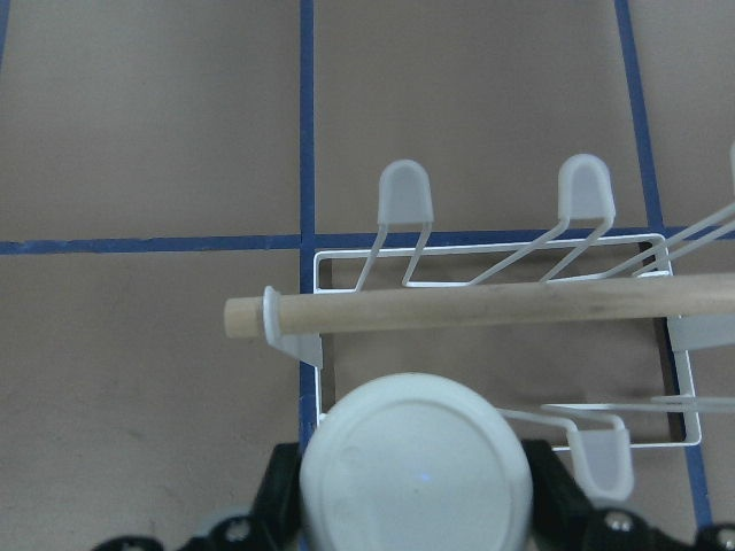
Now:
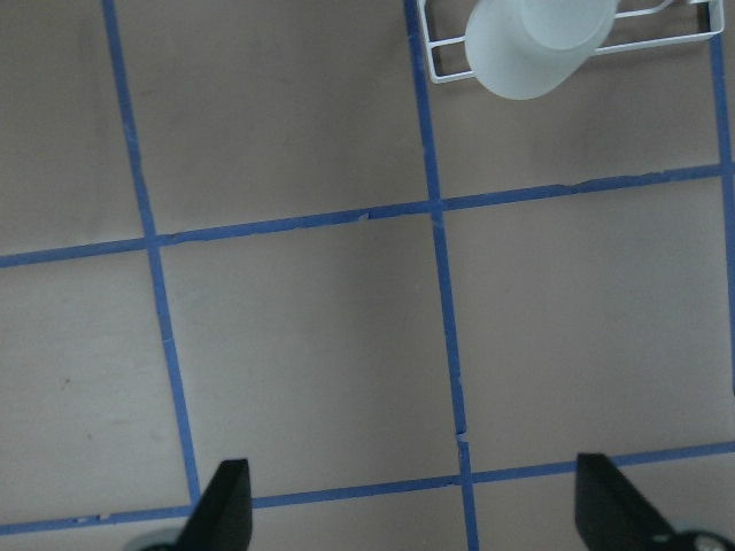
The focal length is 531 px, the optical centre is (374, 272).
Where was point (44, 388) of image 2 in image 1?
out of view
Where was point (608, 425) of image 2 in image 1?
out of view
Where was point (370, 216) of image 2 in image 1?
out of view
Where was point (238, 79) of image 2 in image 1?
[76, 426]
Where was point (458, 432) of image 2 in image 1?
out of view
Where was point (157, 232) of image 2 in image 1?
out of view
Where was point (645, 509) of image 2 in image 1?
on the gripper
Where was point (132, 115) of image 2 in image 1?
out of view
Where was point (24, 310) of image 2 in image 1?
out of view
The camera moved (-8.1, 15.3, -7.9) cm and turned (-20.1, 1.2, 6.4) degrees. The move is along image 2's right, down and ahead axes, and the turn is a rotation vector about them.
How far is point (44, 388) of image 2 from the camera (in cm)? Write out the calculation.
Match in image 1: out of view, so can't triangulate
Depth ~ 45.8 cm
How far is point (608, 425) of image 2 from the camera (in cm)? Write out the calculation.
Match in image 1: out of view, so can't triangulate
Depth ~ 45.9 cm
